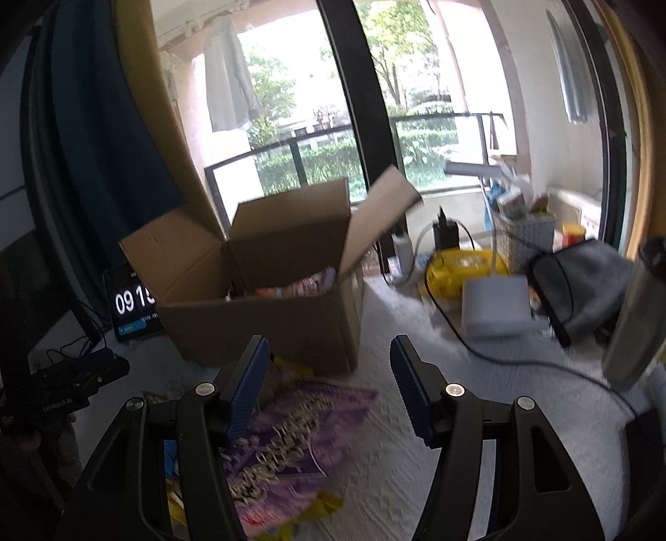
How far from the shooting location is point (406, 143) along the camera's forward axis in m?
1.701

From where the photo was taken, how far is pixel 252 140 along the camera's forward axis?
172.1 centimetres

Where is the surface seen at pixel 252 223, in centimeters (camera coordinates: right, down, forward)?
(-16.0, -10.1, 50.9)

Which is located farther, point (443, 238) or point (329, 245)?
point (329, 245)

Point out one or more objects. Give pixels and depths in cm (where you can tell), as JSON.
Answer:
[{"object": "steel flask", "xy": [637, 312]}, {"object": "yellow bag", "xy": [462, 271], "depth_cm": 32.5}, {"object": "grey pouch", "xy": [587, 279]}, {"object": "purple snack bag", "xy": [287, 441], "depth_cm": 17.5}]

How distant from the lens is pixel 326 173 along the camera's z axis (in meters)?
1.856

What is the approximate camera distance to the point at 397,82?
149.8cm

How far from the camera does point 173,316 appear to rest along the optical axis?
11.80 inches

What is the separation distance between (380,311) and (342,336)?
14.3 cm

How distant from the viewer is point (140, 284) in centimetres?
45.7

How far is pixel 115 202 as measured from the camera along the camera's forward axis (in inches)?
16.34

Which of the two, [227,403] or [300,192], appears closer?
[227,403]

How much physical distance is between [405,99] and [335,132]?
613 millimetres

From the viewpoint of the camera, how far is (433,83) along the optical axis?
1.471 metres

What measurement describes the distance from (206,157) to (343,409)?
214.5 centimetres

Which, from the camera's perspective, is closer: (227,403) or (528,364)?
(227,403)

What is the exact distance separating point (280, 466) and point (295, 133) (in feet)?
6.436

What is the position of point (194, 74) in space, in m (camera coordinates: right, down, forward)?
(-1.058, -1.552, 1.346)
